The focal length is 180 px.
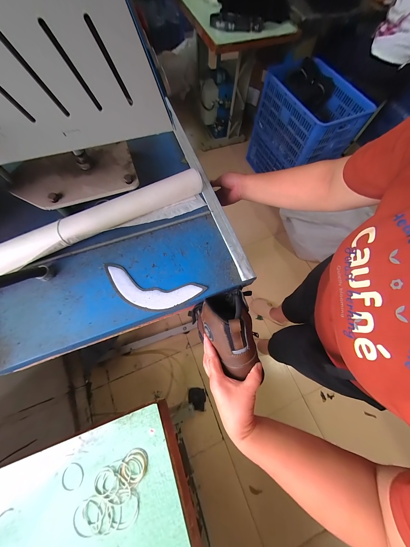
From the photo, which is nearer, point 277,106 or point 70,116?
point 70,116

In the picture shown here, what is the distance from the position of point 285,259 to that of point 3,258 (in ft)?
4.75

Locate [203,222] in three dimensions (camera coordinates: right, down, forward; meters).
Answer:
(-0.004, -0.117, 0.414)

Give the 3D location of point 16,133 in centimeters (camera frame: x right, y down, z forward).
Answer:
(-23.2, -17.2, 22.5)

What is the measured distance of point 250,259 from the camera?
1.42 m

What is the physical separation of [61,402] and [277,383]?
1.22 metres

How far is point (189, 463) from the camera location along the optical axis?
3.120 feet

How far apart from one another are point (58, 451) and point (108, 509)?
0.473ft

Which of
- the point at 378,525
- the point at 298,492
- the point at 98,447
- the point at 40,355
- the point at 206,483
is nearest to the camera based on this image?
the point at 378,525

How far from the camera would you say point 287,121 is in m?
1.18

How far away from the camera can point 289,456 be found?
10.17 inches

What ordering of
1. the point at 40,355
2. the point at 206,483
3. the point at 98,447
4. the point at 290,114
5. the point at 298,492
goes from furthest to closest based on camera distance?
the point at 290,114 → the point at 206,483 → the point at 98,447 → the point at 40,355 → the point at 298,492

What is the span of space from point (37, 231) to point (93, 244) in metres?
0.09

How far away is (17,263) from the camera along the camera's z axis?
327 millimetres

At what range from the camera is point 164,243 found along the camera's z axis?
390 millimetres

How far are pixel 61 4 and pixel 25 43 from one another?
4.9 cm

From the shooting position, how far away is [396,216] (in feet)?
0.70

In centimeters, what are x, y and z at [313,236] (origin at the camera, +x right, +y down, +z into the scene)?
(71.7, -24.5, 120.2)

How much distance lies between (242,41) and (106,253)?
1369 millimetres

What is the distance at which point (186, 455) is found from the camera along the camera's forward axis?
955 millimetres

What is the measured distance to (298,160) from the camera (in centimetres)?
122.3

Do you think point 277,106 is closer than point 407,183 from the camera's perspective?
No

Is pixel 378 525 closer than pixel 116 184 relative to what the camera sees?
Yes
